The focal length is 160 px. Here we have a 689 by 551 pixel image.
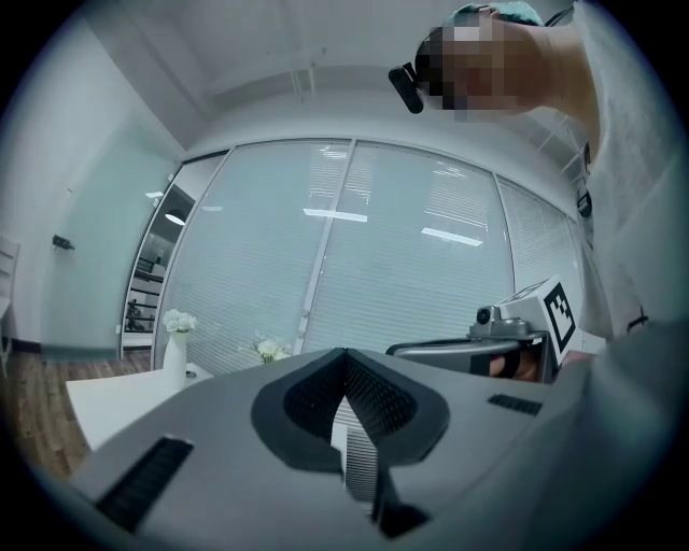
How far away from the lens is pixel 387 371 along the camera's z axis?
0.250 feet

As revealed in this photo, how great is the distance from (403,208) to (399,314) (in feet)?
1.813

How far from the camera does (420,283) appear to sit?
70.2cm

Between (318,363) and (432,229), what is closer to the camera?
(318,363)

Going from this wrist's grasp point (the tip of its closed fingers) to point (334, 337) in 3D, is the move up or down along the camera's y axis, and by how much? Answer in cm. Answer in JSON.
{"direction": "down", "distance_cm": 22.1}

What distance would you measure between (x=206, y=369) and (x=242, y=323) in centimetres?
37.6

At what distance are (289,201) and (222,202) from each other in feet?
1.753

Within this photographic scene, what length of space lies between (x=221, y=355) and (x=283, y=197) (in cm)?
94.1

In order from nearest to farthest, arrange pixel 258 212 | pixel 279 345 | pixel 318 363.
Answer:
pixel 318 363 → pixel 279 345 → pixel 258 212

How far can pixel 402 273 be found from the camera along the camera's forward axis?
719mm

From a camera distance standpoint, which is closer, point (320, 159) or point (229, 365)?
point (229, 365)

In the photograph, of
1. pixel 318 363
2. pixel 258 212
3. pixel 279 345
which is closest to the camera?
pixel 318 363

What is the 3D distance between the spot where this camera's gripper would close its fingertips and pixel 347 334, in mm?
596

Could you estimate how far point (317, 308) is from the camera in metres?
0.704

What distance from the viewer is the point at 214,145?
110.5cm

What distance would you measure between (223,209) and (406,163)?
4.089ft

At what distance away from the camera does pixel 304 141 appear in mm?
1012

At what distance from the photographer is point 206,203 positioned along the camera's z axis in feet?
3.055

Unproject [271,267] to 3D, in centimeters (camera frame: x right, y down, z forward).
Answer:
(-36.2, -3.1, 76.6)

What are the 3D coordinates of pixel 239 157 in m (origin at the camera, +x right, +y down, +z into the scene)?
(-0.875, -0.969, 1.038)

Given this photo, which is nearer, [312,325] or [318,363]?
[318,363]

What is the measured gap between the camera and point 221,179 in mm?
986

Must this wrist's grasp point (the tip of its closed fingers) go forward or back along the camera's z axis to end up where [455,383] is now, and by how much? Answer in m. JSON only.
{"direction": "back", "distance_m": 0.059}

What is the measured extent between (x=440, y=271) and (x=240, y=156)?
1.678 meters

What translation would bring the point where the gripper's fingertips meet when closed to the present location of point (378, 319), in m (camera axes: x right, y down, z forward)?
(0.138, 0.143, 0.566)

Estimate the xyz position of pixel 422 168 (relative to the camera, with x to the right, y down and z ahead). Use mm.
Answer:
(502, -680, 879)

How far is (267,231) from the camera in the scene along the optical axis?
0.820 metres
